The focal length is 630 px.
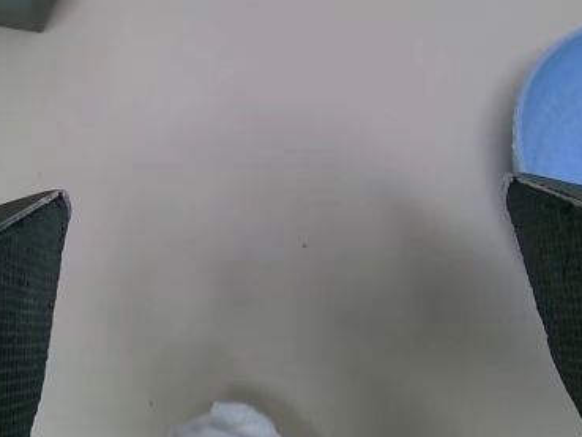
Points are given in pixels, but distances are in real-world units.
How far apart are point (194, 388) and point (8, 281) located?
102 millimetres

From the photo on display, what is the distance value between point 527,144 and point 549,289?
5.95 inches

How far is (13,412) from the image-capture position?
0.07 metres

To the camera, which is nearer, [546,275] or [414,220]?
[546,275]

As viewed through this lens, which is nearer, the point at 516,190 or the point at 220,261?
the point at 516,190

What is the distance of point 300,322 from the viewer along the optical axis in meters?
0.19

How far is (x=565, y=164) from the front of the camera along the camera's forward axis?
0.23 metres

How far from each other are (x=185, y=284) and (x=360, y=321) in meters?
0.05

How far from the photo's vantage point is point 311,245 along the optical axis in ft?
0.66

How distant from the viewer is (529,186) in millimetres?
98

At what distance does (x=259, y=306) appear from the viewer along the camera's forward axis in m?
0.19

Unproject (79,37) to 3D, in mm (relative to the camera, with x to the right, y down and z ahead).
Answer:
(-83, -71, 235)

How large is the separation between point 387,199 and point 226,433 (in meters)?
0.10

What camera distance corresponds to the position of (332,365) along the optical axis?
17.9cm

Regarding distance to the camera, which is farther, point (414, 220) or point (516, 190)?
point (414, 220)

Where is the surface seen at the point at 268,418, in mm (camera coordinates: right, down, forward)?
(-6, 53, 169)

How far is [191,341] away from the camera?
175 mm

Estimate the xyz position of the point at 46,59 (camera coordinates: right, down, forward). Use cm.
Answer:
(-9.2, -6.0, 22.5)

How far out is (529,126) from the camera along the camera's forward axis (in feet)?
0.78

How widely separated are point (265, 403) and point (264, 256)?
46 mm

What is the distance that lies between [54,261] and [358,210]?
0.443 feet
